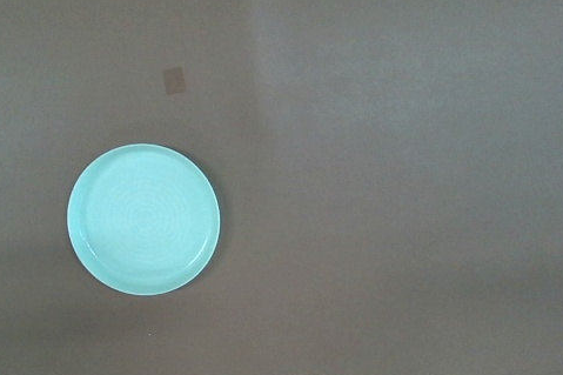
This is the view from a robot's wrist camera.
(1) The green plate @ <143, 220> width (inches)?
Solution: 7.4 inches
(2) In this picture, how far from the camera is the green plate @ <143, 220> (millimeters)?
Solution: 564 millimeters
